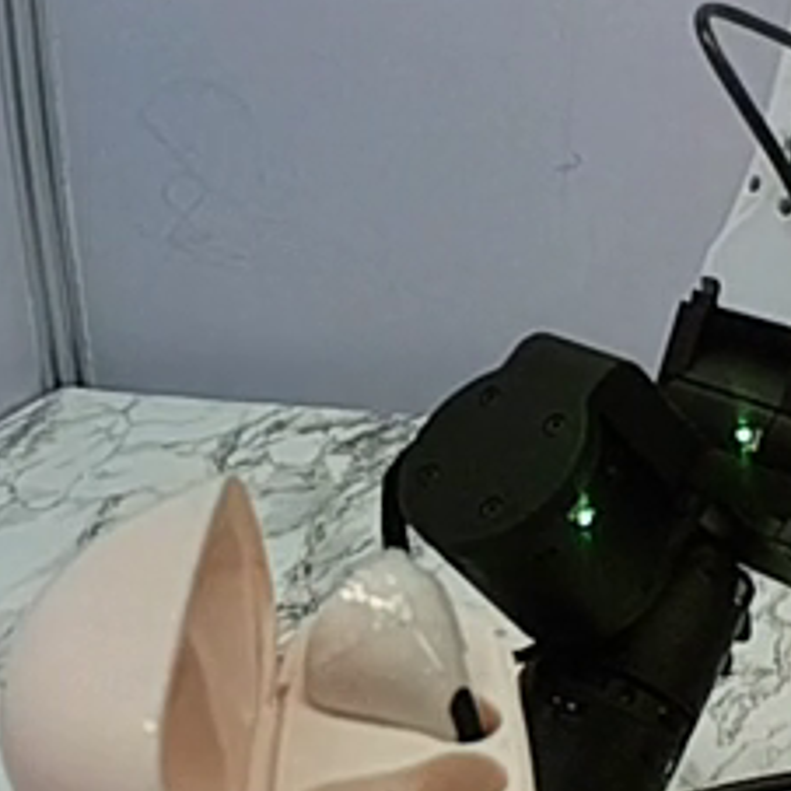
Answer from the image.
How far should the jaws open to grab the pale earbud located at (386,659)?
1.3 cm

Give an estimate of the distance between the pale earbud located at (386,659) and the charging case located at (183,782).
2.3 cm

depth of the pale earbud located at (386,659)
9.4 cm

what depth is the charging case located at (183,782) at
7.5 cm

